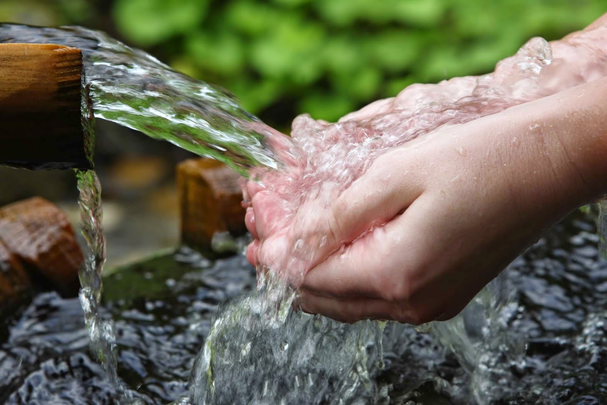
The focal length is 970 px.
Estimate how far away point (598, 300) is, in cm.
72.9
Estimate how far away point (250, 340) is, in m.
0.616
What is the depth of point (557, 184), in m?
0.526
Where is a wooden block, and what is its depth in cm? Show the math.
Location: (209, 201)
Edges: (204, 158), (210, 249)
Apparent size = sqrt((210 - 204)**2 + (249 - 158)**2) = 91 px
Physical size ~ 7.5 cm
Depth = focal length * physical size / apparent size = 970 * 7.5 / 91 = 79.9 cm
